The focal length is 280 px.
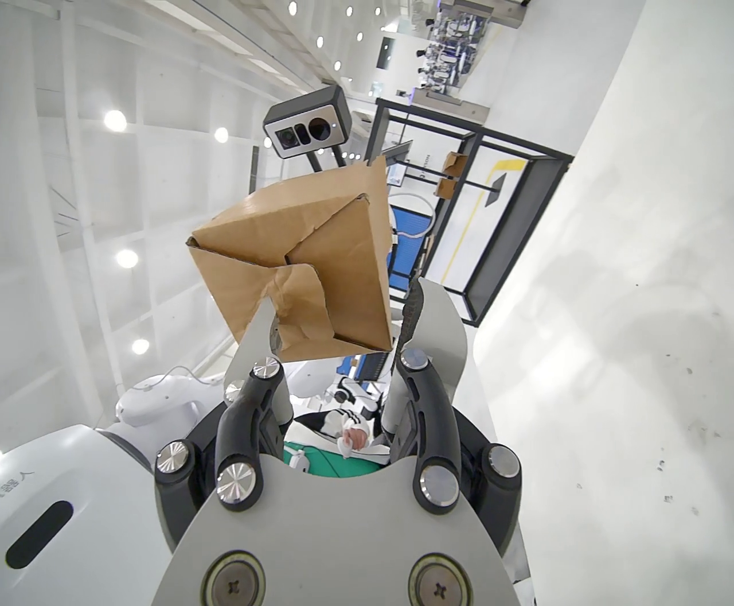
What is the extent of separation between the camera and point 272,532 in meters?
0.05

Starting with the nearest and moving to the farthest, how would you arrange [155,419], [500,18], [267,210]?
[267,210]
[155,419]
[500,18]

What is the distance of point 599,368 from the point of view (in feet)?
0.81

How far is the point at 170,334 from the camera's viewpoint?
397.4 cm

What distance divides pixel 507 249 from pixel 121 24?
12.866 ft

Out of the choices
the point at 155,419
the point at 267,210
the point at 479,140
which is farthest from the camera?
the point at 479,140

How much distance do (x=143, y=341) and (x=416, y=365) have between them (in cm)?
450.8

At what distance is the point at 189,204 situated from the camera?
3.67m

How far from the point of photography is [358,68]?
443.7 centimetres

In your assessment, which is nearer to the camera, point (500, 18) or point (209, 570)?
point (209, 570)

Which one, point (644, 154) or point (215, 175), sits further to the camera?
point (215, 175)

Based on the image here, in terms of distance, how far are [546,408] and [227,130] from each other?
4770mm

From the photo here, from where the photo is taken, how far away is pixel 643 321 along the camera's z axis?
0.708 ft

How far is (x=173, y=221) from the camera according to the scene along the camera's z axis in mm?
3541

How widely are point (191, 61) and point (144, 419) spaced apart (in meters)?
4.28

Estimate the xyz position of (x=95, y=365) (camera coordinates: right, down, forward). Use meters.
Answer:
(-2.926, 0.831, 3.111)

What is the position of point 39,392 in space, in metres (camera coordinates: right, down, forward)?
(-3.089, 0.990, 2.594)

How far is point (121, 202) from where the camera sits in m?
2.93

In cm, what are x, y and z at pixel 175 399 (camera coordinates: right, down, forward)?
(-29.6, 18.0, 46.7)

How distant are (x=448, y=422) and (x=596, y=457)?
0.865ft

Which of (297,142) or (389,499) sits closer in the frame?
(389,499)

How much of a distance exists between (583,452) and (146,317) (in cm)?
437.6

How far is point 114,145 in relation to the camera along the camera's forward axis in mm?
2718
